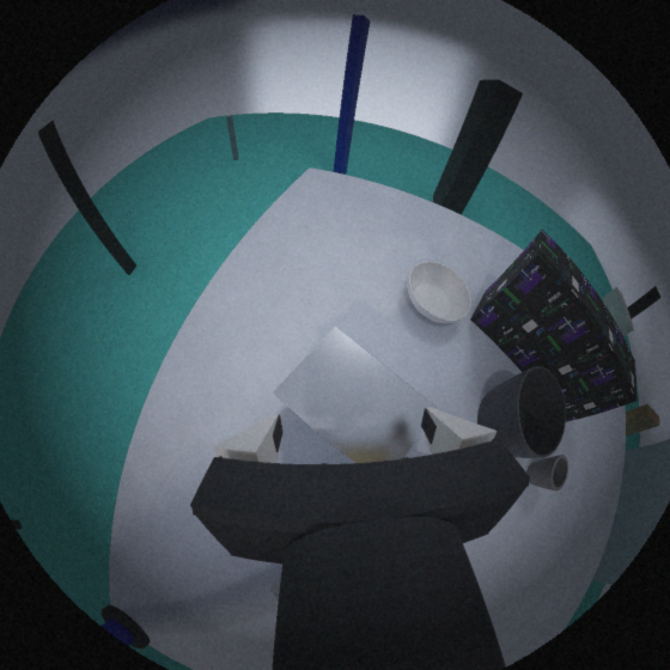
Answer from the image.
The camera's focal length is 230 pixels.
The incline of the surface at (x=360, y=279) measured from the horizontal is 0°.
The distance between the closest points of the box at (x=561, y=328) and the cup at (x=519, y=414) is 0.036 m.
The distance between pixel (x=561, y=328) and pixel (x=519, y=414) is 0.125 m.
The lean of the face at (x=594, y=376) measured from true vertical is 0°.
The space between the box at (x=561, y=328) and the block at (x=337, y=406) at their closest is 0.166 m.
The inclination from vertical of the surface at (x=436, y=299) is 90°.
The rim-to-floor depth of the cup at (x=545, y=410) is 0.066 m.
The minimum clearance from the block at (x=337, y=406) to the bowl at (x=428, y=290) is 0.103 m.
